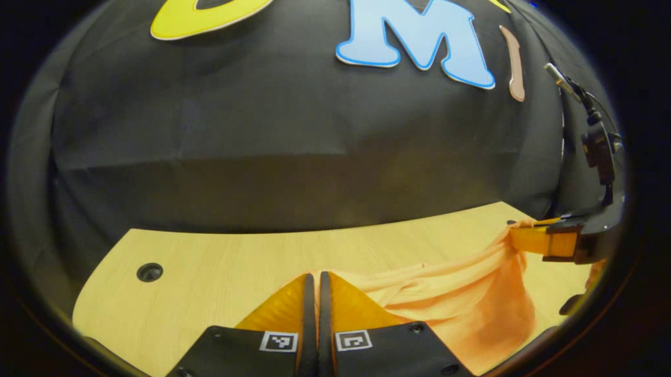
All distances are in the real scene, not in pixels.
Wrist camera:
| point 416,177 to point 164,84 straight line | 54.3 cm. |
| point 479,199 observed depth | 49.3 cm. |
| measured depth of point 416,177 | 41.1 cm. |
